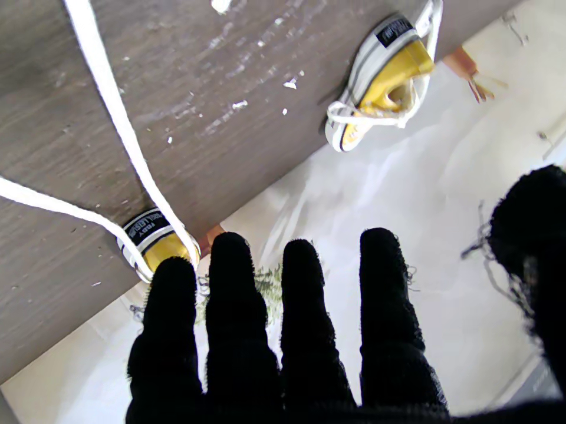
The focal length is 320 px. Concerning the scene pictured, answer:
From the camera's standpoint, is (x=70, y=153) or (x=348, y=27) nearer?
(x=70, y=153)

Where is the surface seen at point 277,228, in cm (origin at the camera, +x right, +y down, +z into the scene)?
(-0.9, 3.1, 60.4)

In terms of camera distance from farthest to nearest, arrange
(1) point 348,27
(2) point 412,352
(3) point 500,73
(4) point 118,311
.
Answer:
(3) point 500,73, (4) point 118,311, (1) point 348,27, (2) point 412,352

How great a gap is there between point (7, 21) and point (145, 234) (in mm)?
224

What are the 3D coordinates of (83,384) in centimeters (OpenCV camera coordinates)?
(-30.7, 26.5, 49.0)

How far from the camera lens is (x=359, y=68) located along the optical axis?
336 mm

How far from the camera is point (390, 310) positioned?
99 millimetres

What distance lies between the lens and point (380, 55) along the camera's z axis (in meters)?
0.317

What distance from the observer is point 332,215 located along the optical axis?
2.069 feet

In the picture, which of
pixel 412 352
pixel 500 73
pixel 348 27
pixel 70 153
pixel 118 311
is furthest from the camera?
pixel 500 73

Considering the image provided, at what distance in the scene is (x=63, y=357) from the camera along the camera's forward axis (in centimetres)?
49.5

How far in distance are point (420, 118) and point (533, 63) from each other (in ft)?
1.000

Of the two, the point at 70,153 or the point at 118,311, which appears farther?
the point at 118,311

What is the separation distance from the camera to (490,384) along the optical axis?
0.587 metres

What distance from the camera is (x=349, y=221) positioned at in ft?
2.082

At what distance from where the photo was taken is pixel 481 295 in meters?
0.625

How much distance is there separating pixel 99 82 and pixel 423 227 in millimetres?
630

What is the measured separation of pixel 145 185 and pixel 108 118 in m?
0.095

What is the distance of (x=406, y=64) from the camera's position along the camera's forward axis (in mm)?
314

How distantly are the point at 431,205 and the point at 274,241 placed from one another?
1.110 feet

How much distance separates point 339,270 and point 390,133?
320 mm

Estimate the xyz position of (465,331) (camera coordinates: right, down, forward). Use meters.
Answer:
(0.348, 0.228, 0.604)

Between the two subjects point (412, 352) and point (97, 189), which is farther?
point (97, 189)
